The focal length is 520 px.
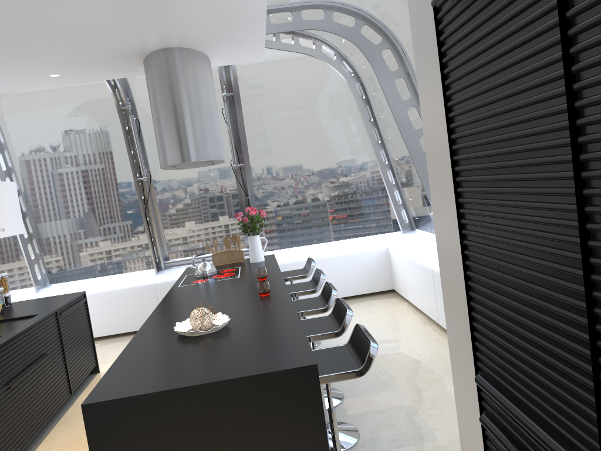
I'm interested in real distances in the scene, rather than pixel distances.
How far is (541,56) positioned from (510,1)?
0.16 m

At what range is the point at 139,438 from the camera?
7.25 feet

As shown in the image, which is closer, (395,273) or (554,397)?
(554,397)

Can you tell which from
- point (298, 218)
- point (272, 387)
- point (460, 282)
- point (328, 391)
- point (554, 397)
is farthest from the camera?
point (298, 218)

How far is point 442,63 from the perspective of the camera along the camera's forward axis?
149 cm

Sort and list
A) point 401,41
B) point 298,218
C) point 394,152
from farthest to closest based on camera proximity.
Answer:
1. point 298,218
2. point 394,152
3. point 401,41

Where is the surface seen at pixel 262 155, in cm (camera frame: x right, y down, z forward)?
(-49, -91, 677)

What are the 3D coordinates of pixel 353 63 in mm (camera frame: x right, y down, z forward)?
(645, -1963, 6319)

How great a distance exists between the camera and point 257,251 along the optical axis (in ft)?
18.2

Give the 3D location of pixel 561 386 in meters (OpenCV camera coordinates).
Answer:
(0.56, 0.34, 1.11)

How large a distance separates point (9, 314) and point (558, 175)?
4.75 m

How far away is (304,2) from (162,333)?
324 cm

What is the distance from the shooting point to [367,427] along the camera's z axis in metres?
3.40

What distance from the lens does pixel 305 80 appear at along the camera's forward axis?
255 inches

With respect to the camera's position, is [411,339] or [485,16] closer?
[485,16]

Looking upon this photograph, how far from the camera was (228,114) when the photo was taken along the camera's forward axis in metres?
6.25

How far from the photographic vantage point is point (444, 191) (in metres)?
1.65

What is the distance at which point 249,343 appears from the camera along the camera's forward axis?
269 centimetres

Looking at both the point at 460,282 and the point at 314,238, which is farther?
the point at 314,238

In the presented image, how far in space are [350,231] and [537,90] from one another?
629 centimetres

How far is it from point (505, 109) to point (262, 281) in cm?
289

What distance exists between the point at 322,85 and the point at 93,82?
8.93 feet

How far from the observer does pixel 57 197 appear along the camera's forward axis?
6616mm
